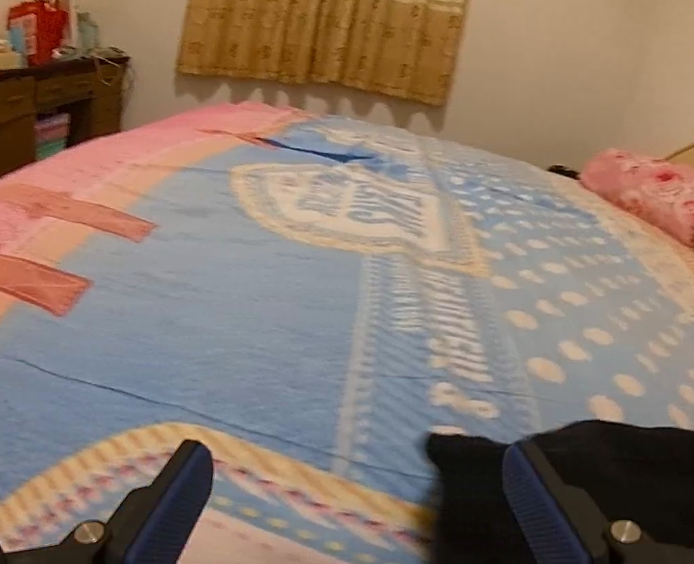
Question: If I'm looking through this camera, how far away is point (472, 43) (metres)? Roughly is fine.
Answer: 2.03 m

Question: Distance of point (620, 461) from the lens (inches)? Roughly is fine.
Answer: 8 in

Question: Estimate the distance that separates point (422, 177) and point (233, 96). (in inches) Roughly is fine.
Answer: 75 in

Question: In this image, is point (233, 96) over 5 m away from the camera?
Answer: No

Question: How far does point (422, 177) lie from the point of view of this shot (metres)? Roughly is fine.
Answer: 0.78 m

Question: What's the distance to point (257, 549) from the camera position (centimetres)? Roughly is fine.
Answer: 16 cm

